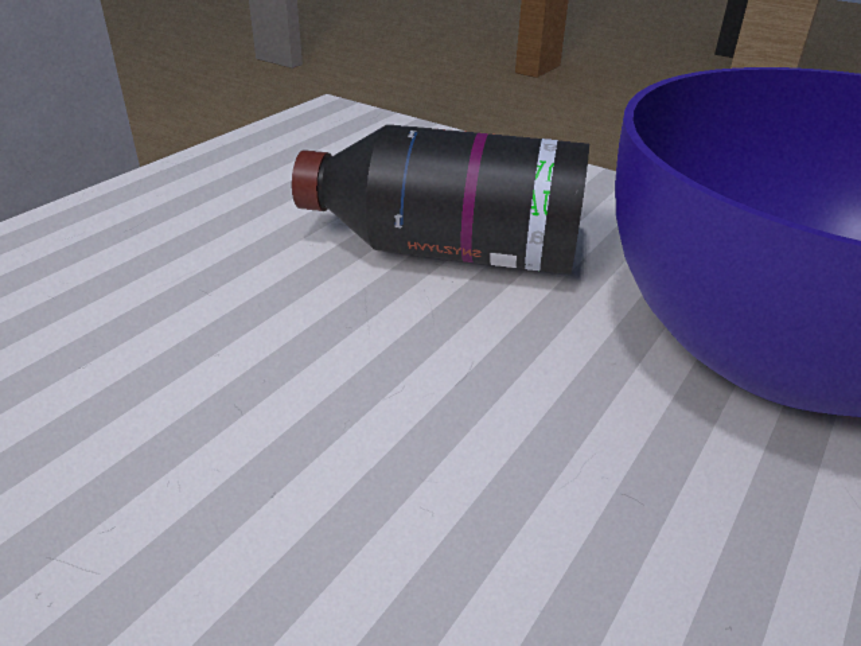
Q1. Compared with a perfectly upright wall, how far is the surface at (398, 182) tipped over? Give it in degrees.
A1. 33

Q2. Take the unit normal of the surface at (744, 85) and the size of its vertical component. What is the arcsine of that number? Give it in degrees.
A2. 0

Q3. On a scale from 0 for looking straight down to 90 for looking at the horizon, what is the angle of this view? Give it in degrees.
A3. 54

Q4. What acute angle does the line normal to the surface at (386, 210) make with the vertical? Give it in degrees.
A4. 82

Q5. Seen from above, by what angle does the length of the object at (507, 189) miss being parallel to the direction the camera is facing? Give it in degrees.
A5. 79

